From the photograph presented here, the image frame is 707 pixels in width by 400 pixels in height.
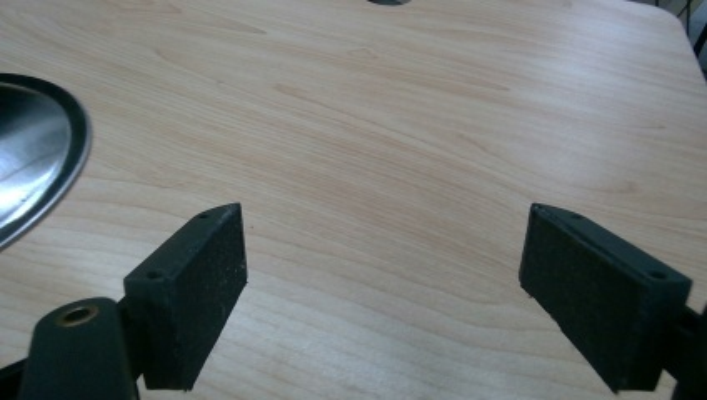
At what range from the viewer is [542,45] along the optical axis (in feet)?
0.91

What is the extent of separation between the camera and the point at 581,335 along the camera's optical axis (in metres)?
0.08

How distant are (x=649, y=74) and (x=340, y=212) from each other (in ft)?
0.85

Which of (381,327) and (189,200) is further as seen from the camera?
(189,200)

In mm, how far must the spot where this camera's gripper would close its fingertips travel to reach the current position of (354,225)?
60

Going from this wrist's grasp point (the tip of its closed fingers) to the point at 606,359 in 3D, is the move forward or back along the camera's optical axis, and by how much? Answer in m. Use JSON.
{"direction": "back", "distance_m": 0.039}

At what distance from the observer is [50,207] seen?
6.54 inches

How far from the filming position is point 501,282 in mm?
159

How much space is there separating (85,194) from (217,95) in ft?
0.29

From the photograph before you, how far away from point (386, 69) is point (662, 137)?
7.01 inches

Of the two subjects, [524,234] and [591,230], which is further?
[524,234]

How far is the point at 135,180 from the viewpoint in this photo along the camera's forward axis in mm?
179

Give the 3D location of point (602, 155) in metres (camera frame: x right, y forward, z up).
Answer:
(0.145, 0.209, 0.025)

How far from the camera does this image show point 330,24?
27.6cm

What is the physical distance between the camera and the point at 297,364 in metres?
0.13

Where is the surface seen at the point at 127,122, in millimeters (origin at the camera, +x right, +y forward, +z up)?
(-127, 202, 43)

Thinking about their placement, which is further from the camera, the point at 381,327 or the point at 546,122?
the point at 546,122

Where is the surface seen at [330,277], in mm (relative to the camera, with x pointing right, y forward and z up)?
(-9, 155, -33)

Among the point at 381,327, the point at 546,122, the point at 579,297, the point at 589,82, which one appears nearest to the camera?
the point at 579,297

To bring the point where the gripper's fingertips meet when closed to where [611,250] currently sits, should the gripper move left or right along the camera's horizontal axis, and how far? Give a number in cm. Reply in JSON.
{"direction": "right", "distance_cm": 4.3}

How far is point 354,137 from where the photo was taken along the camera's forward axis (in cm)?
20.5

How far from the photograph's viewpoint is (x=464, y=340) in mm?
143

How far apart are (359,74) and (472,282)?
15.4cm

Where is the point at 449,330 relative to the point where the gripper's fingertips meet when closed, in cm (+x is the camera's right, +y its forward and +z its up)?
(3.0, 3.2, -4.6)

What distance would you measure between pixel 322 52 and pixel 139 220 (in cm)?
16.2

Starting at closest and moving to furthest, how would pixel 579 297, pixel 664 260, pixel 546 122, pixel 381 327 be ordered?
pixel 579 297 < pixel 381 327 < pixel 664 260 < pixel 546 122

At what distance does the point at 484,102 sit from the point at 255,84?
146 millimetres
